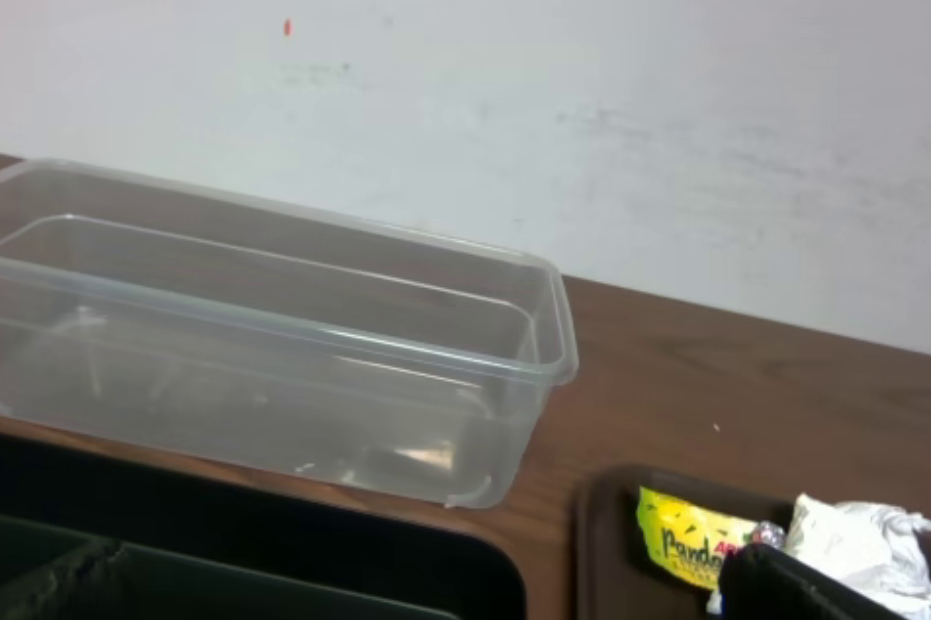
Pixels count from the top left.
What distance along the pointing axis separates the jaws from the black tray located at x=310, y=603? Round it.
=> 12 cm
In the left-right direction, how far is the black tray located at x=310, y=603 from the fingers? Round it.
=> left: 5 cm
